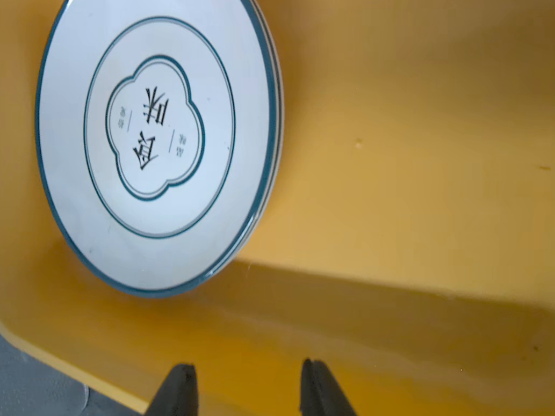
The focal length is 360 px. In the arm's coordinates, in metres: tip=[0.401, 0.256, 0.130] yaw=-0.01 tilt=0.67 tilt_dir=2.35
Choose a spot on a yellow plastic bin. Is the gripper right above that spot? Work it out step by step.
Yellow plastic bin: at (511, 246)
Where the gripper would land: (345, 271)
Error right in the picture ≈ 0.073 m
Error up in the picture ≈ 0.019 m
Picture right, in the arm's axes = (cos(yaw), sin(yaw)) = (cos(-0.01), sin(-0.01)) = (1.000, -0.010)
Picture up, in the arm's axes = (-sin(yaw), cos(yaw)) = (0.010, 1.000)
Move = error right × picture right + error up × picture up = 0.073 × (1.000, -0.010) + 0.019 × (0.010, 1.000) = (0.073, 0.018) m
New position = tip + move = (0.401, 0.256) + (0.073, 0.018) = (0.474, 0.274) m
Distance to move = √(0.073² + 0.018²) = 0.075 m
Lined up (within 0.02 m)? 0.075 ≥ 0.02, so no
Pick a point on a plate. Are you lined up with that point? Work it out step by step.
Plate: at (159, 94)
Where the gripper would land: (345, 271)
Error right in the picture ≈ -0.110 m
Error up in the picture ≈ 0.095 m
Picture right, in the arm's axes = (cos(yaw), sin(yaw)) = (cos(-0.01), sin(-0.01)) = (1.000, -0.010)
Picture up, in the arm's axes = (-sin(yaw), cos(yaw)) = (0.010, 1.000)
Move = error right × picture right + error up × picture up = -0.110 × (1.000, -0.010) + 0.095 × (0.010, 1.000) = (-0.109, 0.096) m
New position = tip + move = (0.401, 0.256) + (-0.109, 0.096) = (0.292, 0.352) m
Distance to move = √((-0.109)² + 0.096²) = 0.145 m
Lined up (within 0.02 m)? 0.145 ≥ 0.02, so no
